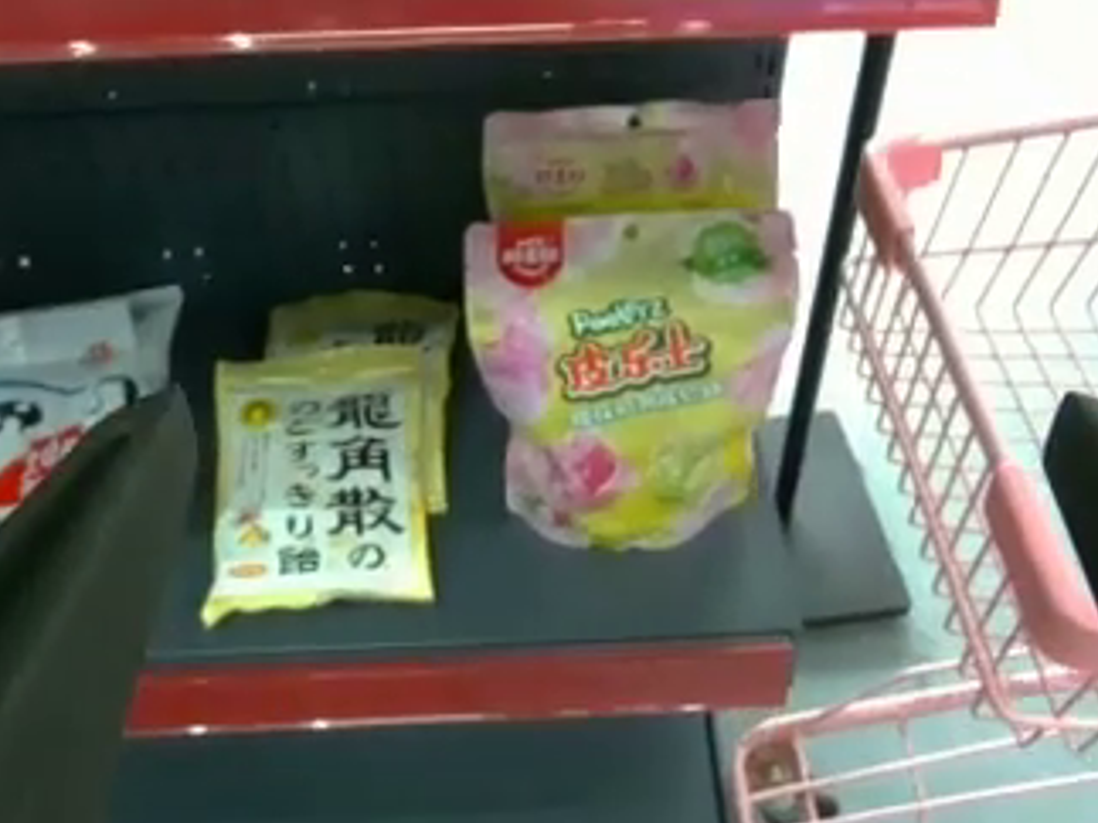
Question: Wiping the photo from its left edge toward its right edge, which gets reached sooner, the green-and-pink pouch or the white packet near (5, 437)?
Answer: the white packet

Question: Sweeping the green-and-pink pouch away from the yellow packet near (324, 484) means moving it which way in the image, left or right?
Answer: right

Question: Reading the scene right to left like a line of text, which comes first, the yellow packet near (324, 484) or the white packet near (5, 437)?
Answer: the yellow packet

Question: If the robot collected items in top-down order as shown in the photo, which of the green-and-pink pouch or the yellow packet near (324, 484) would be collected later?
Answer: the yellow packet

